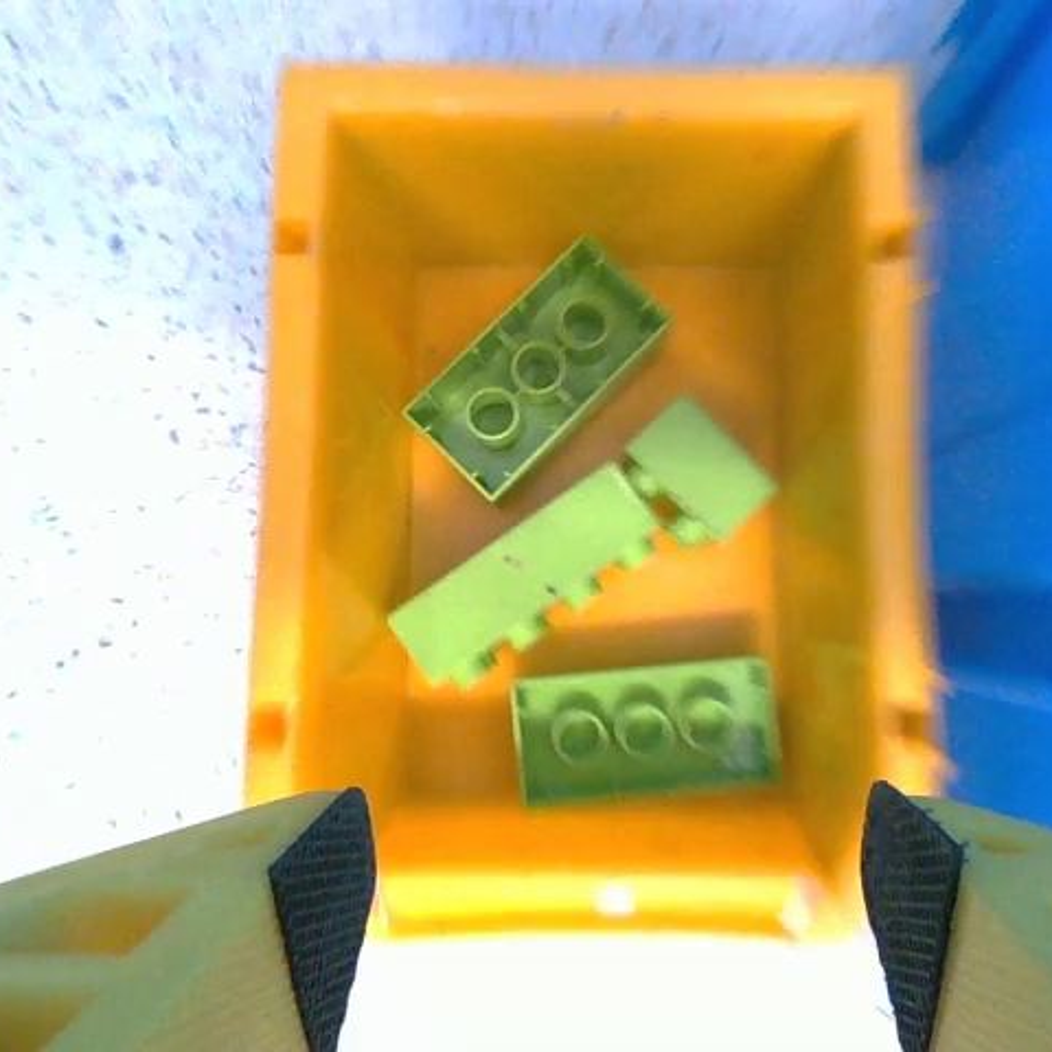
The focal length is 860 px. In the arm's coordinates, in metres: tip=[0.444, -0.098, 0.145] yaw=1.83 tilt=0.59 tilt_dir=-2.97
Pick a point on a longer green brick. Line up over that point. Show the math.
Longer green brick: pixel (492, 601)
Where the gripper would land: (595, 717)
Gap right in the image ≈ -0.025 m
Gap up in the image ≈ 0.028 m
Image right, in the arm's axes = (cos(yaw), sin(yaw)) = (cos(1.83), sin(1.83)) = (-0.256, 0.967)
Image up, in the arm's axes = (-sin(yaw), cos(yaw)) = (-0.967, -0.256)
Move = gap right × image right + gap up × image up = -0.025 × (-0.256, 0.967) + 0.028 × (-0.967, -0.256) = (-0.021, -0.031) m
Target = tip + move = (0.444, -0.098) + (-0.021, -0.031) = (0.423, -0.129) m
Distance to move = √((-0.021)² + (-0.031)²) = 0.037 m
Lined up already (within 0.02 m)? 0.037 ≥ 0.02, so no
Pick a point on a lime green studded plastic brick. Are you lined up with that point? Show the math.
Lime green studded plastic brick: pixel (551, 360)
Where the gripper would land: (595, 717)
Gap right in the image ≈ -0.012 m
Gap up in the image ≈ 0.089 m
Image right, in the arm's axes = (cos(yaw), sin(yaw)) = (cos(1.83), sin(1.83)) = (-0.256, 0.967)
Image up, in the arm's axes = (-sin(yaw), cos(yaw)) = (-0.967, -0.256)
Move = gap right × image right + gap up × image up = -0.012 × (-0.256, 0.967) + 0.089 × (-0.967, -0.256) = (-0.083, -0.034) m
Target = tip + move = (0.444, -0.098) + (-0.083, -0.034) = (0.361, -0.132) m
Distance to move = √((-0.083)² + (-0.034)²) = 0.090 m
Lined up (within 0.02 m)? 0.090 ≥ 0.02, so no
